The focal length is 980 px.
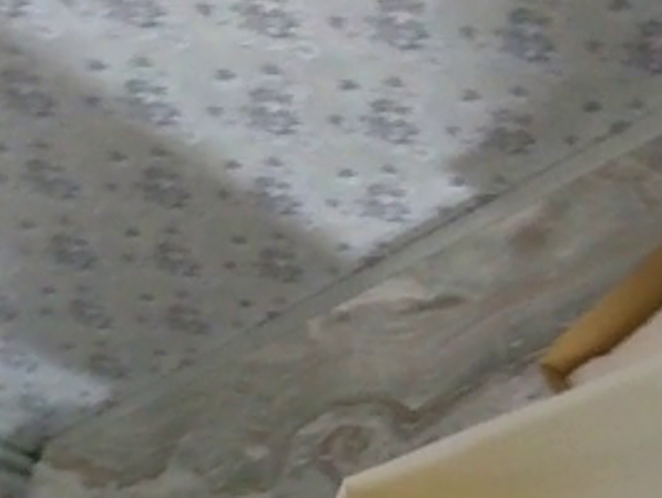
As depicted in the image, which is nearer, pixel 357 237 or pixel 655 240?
pixel 655 240

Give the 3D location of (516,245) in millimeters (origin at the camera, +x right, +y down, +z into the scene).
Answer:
(133, -3, 703)

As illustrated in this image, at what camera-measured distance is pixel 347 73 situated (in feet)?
2.201

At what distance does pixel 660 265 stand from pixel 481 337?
0.163m

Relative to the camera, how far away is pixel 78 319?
887 millimetres

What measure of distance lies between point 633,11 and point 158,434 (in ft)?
1.796

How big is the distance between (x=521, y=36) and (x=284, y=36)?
15.7 centimetres

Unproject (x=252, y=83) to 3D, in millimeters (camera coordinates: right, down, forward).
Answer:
(-55, -115, 676)

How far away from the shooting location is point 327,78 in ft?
2.207

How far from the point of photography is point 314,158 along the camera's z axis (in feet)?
2.401

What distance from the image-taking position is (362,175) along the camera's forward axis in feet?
2.448

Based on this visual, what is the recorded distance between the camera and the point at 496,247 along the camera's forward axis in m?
0.715

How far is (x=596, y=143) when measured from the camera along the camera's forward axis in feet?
2.318

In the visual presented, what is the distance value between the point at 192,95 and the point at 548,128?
0.845 ft

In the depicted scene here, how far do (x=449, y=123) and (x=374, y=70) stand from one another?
0.242 feet

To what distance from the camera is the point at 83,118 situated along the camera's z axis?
69.8 centimetres

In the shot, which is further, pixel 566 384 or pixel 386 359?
pixel 386 359

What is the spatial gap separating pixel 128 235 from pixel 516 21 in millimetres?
357

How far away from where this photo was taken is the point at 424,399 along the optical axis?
69.0cm

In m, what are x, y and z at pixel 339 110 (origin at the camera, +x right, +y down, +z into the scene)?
(0.006, -0.099, 0.697)
